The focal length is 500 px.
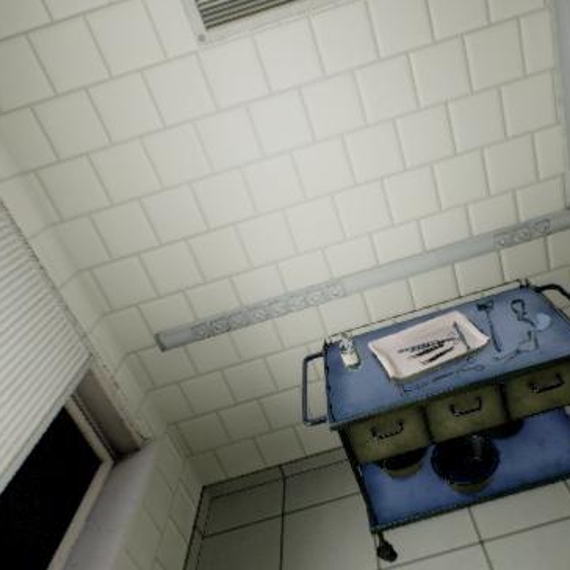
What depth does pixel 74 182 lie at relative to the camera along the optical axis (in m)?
2.46

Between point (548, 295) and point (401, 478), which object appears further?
point (548, 295)

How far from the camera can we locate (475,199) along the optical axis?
240cm

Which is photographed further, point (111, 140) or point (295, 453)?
point (295, 453)

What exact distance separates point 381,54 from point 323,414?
6.36 feet

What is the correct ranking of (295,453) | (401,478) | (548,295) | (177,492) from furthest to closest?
(295,453) → (177,492) → (548,295) → (401,478)

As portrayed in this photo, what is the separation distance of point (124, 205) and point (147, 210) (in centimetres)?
11

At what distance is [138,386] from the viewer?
2821 mm

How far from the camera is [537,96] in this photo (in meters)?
2.20

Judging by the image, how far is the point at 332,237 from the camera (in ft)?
8.24

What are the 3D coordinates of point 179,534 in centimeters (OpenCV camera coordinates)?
(-54, 133, 273)

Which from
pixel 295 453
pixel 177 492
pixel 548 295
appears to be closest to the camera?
pixel 548 295

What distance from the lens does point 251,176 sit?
2.41m

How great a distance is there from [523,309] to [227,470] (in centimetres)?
199

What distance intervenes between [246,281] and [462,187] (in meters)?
1.18

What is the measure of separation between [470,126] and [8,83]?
2016 millimetres

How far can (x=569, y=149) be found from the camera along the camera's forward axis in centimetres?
224

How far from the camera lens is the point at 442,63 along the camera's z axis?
2.17 m

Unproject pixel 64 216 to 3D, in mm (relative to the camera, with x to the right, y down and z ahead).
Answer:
(-1007, -316, 2528)

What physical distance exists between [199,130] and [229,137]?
0.13 meters

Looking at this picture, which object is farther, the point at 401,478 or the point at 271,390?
the point at 271,390

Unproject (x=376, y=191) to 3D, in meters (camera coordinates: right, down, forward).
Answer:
(0.46, -0.45, 2.41)

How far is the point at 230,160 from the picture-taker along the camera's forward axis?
2.39m
